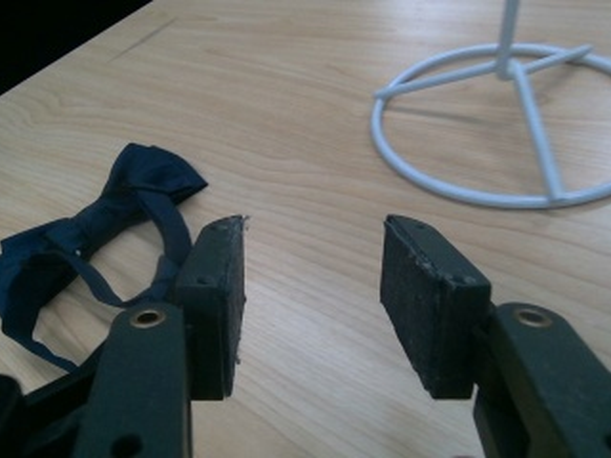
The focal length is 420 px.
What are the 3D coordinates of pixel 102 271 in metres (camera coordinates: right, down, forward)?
(-0.100, 0.021, 0.199)

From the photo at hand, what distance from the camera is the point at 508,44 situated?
188 mm

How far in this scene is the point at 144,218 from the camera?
0.712ft

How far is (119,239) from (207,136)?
8.7 centimetres

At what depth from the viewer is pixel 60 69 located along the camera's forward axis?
1.241ft

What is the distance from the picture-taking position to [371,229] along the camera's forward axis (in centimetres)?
18.8

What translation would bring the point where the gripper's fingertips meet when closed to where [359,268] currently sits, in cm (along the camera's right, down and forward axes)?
(2.0, 1.0, 6.2)

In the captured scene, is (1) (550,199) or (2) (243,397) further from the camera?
(1) (550,199)

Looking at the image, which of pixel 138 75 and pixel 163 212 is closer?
pixel 163 212

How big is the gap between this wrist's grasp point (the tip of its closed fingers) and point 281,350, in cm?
6.0

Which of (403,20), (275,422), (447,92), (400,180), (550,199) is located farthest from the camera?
(403,20)

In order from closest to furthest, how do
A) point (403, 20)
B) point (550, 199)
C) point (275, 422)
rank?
point (275, 422) → point (550, 199) → point (403, 20)

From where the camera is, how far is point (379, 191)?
0.202 meters

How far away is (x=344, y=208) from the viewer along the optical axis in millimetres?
198

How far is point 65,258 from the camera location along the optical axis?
176 millimetres

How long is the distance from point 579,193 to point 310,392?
5.33 inches

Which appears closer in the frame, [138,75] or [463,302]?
[463,302]

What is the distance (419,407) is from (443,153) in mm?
126

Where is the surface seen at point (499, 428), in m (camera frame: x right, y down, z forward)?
(0.031, 0.032, 0.068)

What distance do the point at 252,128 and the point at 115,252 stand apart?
11.0 cm

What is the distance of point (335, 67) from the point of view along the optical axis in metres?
0.286

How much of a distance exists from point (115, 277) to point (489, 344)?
0.569ft

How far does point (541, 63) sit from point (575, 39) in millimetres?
69

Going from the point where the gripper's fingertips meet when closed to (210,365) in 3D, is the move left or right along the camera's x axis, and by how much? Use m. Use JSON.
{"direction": "left", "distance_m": 0.019}

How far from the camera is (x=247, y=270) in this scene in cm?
18.4

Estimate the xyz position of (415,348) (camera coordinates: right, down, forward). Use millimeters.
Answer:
(22, 24, 85)

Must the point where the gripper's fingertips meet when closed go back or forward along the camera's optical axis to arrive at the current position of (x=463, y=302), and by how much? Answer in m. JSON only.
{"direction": "back", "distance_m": 0.040}
